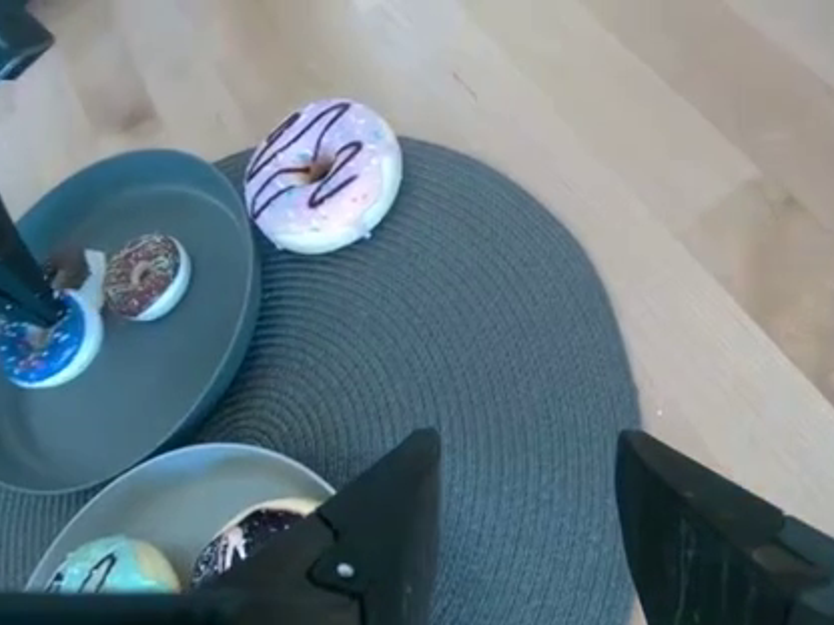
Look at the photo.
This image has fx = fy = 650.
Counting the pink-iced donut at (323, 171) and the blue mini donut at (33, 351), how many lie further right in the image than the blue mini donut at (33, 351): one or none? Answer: One
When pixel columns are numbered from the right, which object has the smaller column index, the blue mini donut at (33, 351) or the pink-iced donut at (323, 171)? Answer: The pink-iced donut
